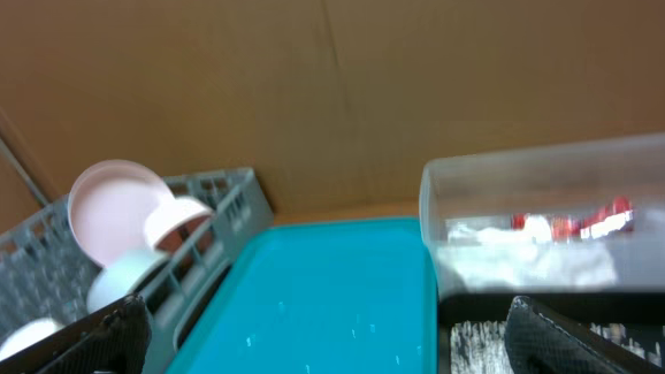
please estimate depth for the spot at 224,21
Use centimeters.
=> Its depth is about 57.1 cm.
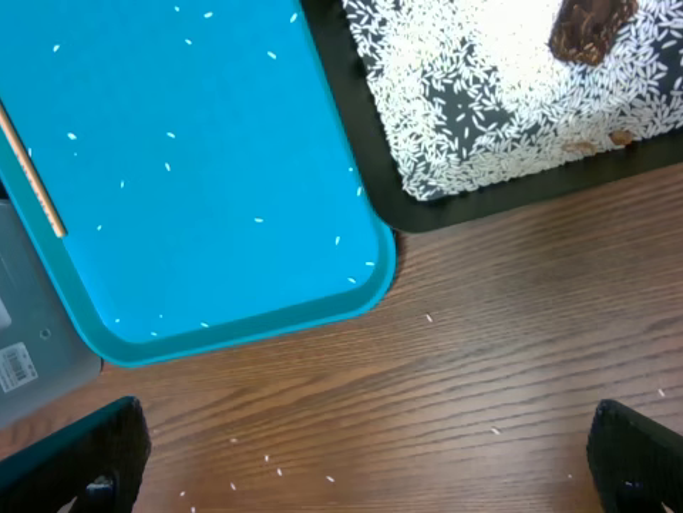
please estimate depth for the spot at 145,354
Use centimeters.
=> Its depth is about 39.7 cm.
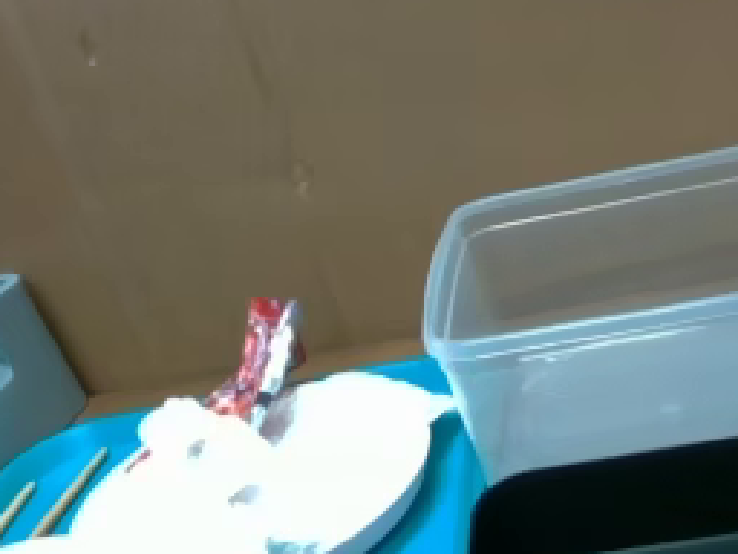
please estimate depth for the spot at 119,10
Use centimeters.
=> Its depth is about 59.7 cm.
